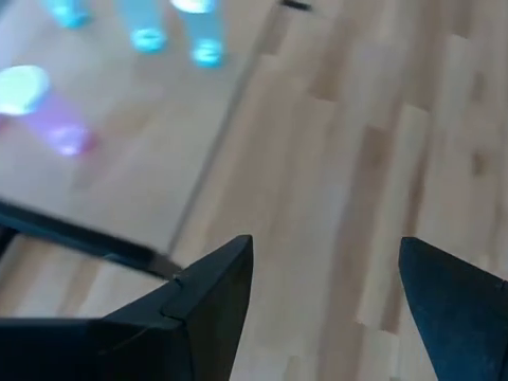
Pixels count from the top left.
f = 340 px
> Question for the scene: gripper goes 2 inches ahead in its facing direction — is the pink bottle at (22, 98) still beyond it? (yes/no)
Yes.
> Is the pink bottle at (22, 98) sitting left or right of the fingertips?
Left.
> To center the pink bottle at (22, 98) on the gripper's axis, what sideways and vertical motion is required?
6.1 inches to the left and 1.6 inches up.
